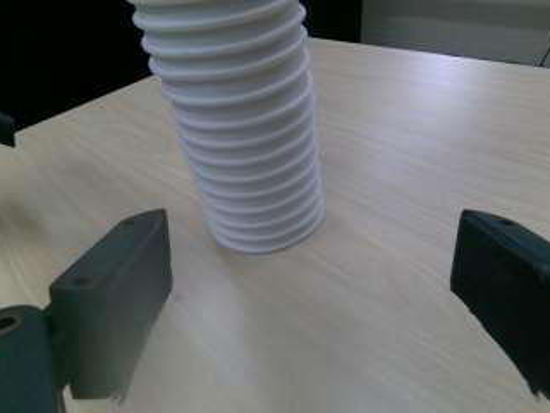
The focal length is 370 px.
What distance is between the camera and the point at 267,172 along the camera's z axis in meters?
0.216

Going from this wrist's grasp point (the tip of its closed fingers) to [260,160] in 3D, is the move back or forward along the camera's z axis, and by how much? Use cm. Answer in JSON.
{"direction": "forward", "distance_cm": 9.6}

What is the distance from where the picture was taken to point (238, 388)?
183 mm

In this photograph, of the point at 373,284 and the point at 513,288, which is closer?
the point at 513,288

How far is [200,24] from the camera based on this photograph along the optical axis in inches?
6.39

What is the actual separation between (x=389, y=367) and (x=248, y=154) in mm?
131

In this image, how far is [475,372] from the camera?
0.172 m

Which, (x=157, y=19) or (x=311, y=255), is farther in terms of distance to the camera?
(x=311, y=255)

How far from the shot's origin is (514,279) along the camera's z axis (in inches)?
3.05

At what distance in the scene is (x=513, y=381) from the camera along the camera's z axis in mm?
166

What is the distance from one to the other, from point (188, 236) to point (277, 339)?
0.112 meters

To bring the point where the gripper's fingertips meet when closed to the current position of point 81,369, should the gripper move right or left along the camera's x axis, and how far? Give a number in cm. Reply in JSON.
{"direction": "left", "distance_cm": 4.5}

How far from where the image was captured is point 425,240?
9.43 inches

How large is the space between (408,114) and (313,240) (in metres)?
0.196

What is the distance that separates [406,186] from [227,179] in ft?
0.472

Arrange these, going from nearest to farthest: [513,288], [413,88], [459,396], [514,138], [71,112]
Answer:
[513,288] → [459,396] → [514,138] → [413,88] → [71,112]

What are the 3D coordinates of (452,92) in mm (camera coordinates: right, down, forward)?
(189, -122, 394)

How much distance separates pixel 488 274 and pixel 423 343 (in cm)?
11.7

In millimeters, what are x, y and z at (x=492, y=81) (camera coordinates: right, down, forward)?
(236, -135, 400)

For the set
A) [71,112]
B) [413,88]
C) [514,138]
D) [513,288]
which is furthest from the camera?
[71,112]

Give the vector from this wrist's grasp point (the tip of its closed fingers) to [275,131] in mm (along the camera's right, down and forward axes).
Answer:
(-9, -47, 91)

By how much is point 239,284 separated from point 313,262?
49 mm

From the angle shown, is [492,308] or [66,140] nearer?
[492,308]

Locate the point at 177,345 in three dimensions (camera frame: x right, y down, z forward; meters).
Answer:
(-0.054, 0.077, 0.207)

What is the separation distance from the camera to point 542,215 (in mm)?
241

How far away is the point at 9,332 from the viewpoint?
0.190 feet

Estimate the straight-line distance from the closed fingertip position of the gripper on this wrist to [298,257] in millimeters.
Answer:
135
